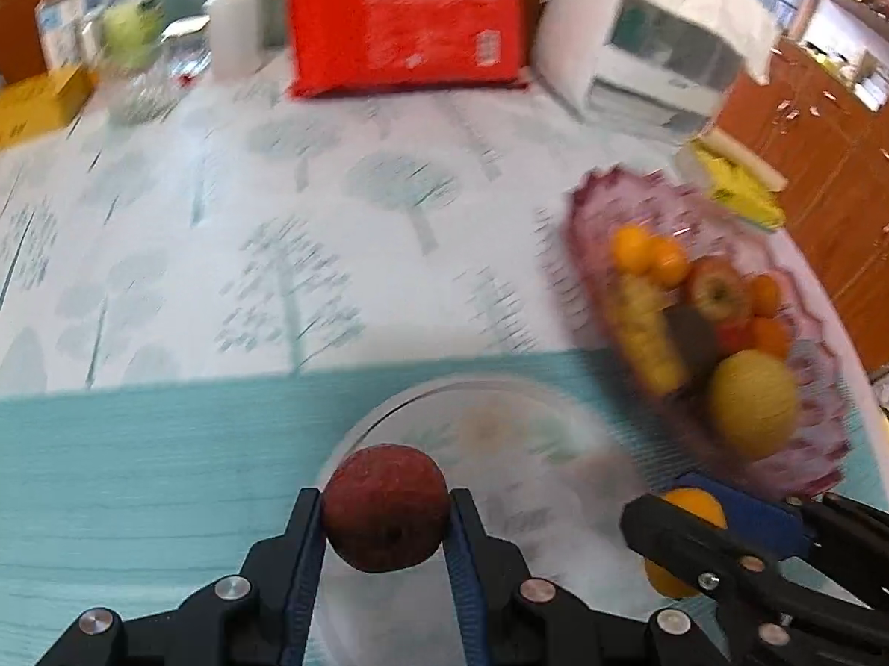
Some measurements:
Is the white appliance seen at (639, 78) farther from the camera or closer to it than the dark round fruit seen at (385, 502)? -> farther
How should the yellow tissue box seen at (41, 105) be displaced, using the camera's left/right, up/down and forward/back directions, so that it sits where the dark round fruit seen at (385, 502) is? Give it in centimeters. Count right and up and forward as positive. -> 37.7, -34.3, -23.0
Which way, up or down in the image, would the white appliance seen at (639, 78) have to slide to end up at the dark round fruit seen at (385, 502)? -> down
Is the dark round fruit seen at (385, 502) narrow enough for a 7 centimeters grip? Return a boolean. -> true
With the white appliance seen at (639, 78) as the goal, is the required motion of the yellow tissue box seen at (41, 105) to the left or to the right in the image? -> right
